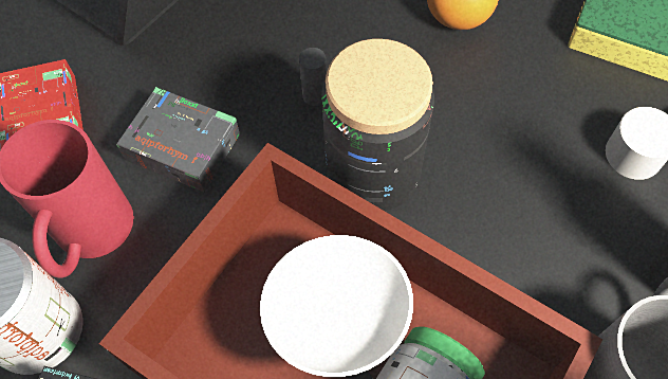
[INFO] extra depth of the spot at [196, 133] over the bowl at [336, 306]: 10.0 cm.
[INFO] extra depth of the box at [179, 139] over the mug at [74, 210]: 9.3 cm.
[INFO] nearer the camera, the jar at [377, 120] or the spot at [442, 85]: The jar at [377, 120].
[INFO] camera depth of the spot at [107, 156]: 65.6 cm.
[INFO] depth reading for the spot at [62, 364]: 56.4 cm.
